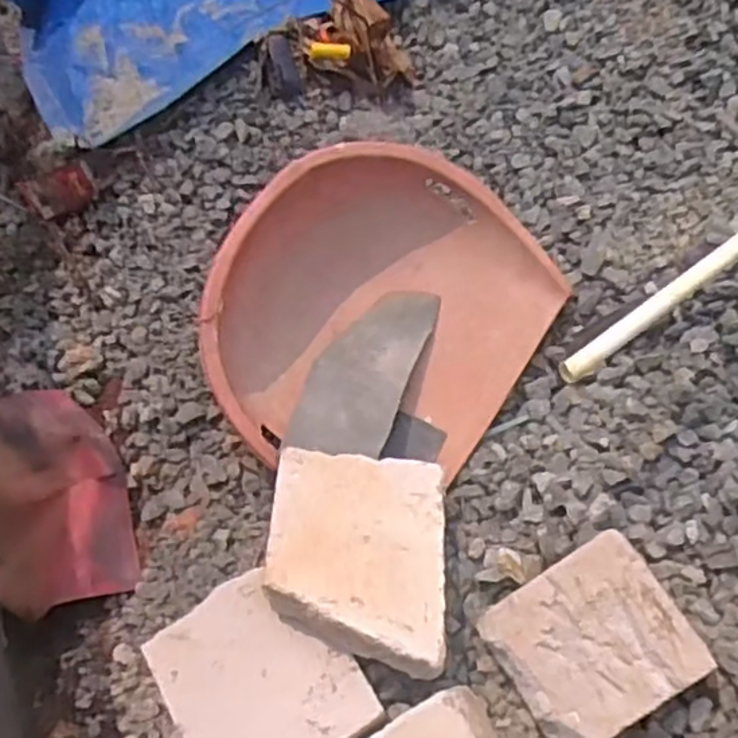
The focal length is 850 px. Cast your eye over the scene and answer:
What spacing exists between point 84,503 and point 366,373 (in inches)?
15.68

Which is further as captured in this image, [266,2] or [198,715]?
[266,2]

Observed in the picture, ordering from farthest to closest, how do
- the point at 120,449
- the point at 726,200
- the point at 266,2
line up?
the point at 266,2 → the point at 120,449 → the point at 726,200

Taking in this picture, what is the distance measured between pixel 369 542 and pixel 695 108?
69.2 cm

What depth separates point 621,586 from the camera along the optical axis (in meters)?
0.872

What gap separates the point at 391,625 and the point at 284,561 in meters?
0.132

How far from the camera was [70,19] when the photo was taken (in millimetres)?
1383

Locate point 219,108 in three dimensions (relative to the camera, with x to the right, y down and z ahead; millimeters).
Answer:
(-221, -387, 1257)

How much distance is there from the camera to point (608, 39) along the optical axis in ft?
3.816

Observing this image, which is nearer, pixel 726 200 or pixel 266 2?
pixel 726 200

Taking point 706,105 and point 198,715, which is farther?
point 706,105

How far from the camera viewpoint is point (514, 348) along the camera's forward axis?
106.0 centimetres

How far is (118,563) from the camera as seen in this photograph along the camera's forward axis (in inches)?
42.89

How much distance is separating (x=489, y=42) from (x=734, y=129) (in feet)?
1.366

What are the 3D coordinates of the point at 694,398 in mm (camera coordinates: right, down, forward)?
(377, 34, 965)

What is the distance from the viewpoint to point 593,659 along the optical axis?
866mm

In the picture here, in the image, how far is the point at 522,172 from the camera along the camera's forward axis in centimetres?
116.2

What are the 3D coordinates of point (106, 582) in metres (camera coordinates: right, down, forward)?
(-0.323, 0.264, 1.068)

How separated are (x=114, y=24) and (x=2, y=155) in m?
0.357

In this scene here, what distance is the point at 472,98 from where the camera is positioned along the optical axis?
124.2 centimetres

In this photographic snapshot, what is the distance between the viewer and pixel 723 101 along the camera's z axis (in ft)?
3.475

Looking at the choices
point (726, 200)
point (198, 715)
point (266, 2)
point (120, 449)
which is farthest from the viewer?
point (266, 2)

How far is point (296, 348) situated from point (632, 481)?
460mm
